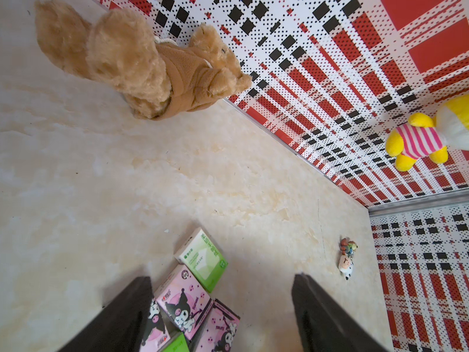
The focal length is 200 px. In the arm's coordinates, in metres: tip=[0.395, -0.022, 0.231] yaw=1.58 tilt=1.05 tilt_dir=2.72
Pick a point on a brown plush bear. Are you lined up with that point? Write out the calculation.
Brown plush bear: at (168, 79)
Spot straight below the gripper: (121, 278)
Gap right in the picture ≈ -0.007 m, after correcting for the viewing angle (in raw pixels, the point is right of the landing spot)
Gap up in the picture ≈ 0.229 m
Picture right, in the arm's axes = (cos(yaw), sin(yaw)) = (cos(1.58), sin(1.58)) = (-0.009, 1.000)
Picture up, in the arm's axes = (-sin(yaw), cos(yaw)) = (-1.000, -0.009)
Move = gap right × picture right + gap up × picture up = -0.007 × (-0.009, 1.000) + 0.229 × (-1.000, -0.009) = (-0.229, -0.009) m
New position = tip + move = (0.395, -0.022) + (-0.229, -0.009) = (0.166, -0.031) m
Length of the move = √((-0.229)² + (-0.009)²) = 0.229 m
Lined up (within 0.02 m)? 0.229 ≥ 0.02, so no
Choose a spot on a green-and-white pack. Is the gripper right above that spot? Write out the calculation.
Green-and-white pack: at (198, 253)
Spot straight below the gripper: (121, 278)
Gap right in the picture ≈ 0.095 m
Gap up in the picture ≈ 0.031 m
Picture right, in the arm's axes = (cos(yaw), sin(yaw)) = (cos(1.58), sin(1.58)) = (-0.009, 1.000)
Picture up, in the arm's axes = (-sin(yaw), cos(yaw)) = (-1.000, -0.009)
Move = gap right × picture right + gap up × picture up = 0.095 × (-0.009, 1.000) + 0.031 × (-1.000, -0.009) = (-0.032, 0.095) m
New position = tip + move = (0.395, -0.022) + (-0.032, 0.095) = (0.363, 0.073) m
Length of the move = √((-0.032)² + 0.095²) = 0.100 m
Lined up (within 0.02 m)? 0.100 ≥ 0.02, so no
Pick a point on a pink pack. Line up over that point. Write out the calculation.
Pink pack: at (184, 301)
Spot straight below the gripper: (121, 278)
Gap right in the picture ≈ 0.078 m
Gap up in the picture ≈ -0.026 m
Picture right, in the arm's axes = (cos(yaw), sin(yaw)) = (cos(1.58), sin(1.58)) = (-0.009, 1.000)
Picture up, in the arm's axes = (-sin(yaw), cos(yaw)) = (-1.000, -0.009)
Move = gap right × picture right + gap up × picture up = 0.078 × (-0.009, 1.000) + (-0.026) × (-1.000, -0.009) = (0.025, 0.078) m
New position = tip + move = (0.395, -0.022) + (0.025, 0.078) = (0.420, 0.056) m
Length of the move = √(0.025² + 0.078²) = 0.082 m
Already lined up (within 0.02 m)? 0.082 ≥ 0.02, so no
